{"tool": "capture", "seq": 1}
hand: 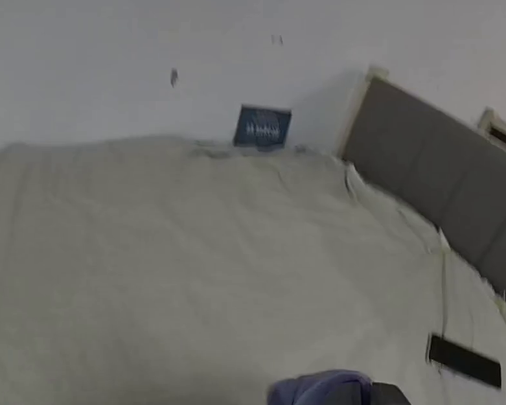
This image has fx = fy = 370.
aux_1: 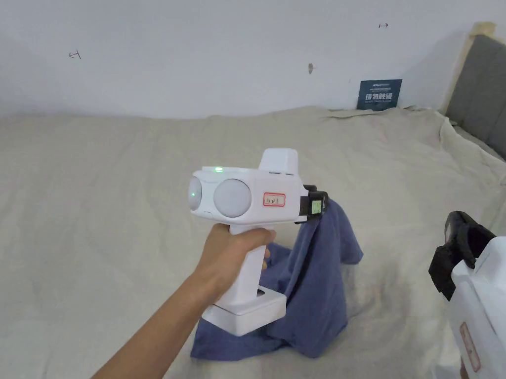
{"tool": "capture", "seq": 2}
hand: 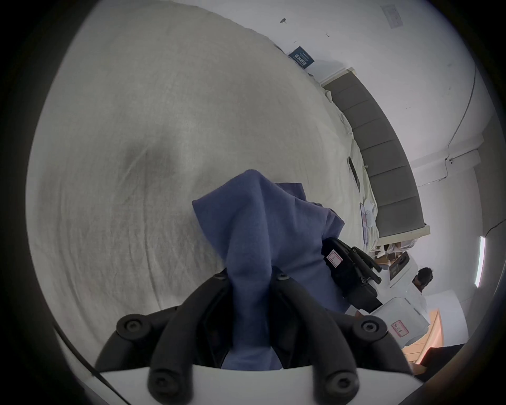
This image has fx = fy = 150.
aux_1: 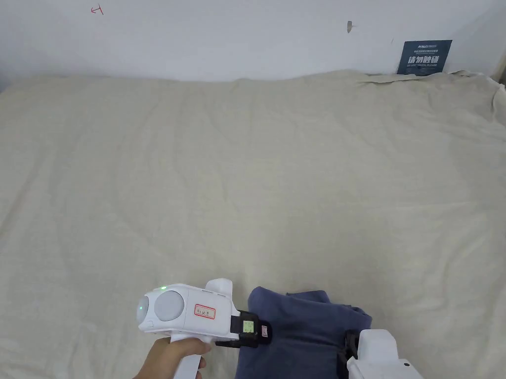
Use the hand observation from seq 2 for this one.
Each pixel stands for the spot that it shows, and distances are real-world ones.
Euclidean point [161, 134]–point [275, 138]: 0.160 m
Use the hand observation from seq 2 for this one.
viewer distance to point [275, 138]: 0.210 m
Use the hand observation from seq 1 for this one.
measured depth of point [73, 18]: 0.800 m
